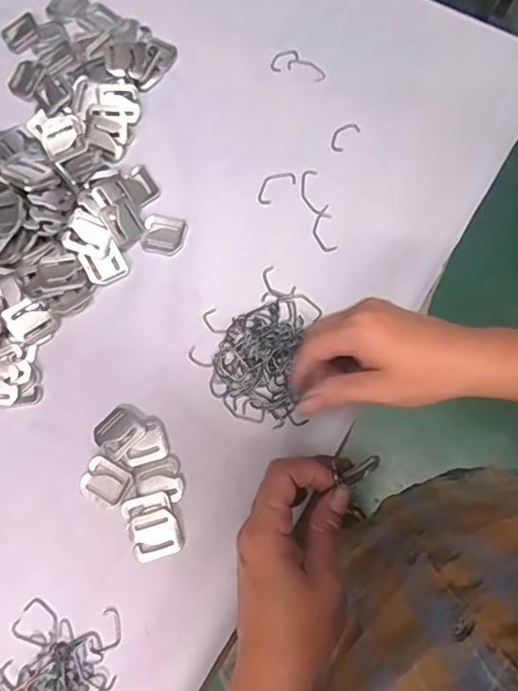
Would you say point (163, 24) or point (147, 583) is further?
point (163, 24)

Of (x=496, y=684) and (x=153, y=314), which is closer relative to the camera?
(x=496, y=684)

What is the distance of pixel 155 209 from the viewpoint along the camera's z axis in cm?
49.9

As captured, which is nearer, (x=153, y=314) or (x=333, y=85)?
(x=153, y=314)

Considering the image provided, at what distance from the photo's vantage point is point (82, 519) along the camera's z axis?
0.433 metres

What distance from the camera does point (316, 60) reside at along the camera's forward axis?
0.537 meters

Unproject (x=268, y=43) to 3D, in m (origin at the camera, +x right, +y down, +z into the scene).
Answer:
(0.009, -0.307, 0.547)

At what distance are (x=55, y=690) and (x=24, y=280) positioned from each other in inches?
12.67

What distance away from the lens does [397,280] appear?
1.556ft

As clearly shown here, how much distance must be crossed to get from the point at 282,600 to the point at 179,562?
166mm

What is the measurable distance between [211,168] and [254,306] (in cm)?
14.3

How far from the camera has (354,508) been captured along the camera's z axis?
1151 millimetres

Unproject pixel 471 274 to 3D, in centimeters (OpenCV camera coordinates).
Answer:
(53.9, -18.0, 136.6)

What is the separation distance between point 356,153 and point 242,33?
18.0 cm

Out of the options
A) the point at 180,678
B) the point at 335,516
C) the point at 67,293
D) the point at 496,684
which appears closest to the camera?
the point at 496,684

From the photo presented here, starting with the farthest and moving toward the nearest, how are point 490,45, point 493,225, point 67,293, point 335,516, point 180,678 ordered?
point 493,225 > point 490,45 > point 67,293 > point 180,678 > point 335,516

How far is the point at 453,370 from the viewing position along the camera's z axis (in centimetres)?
32.2

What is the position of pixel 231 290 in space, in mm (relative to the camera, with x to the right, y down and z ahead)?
(-24, -49, 478)

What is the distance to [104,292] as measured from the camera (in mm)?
479

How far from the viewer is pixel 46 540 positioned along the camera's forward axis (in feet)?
1.413

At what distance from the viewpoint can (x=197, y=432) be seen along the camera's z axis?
45.1 cm

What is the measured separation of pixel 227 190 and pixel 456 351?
27.6cm

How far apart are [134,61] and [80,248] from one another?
19.8cm
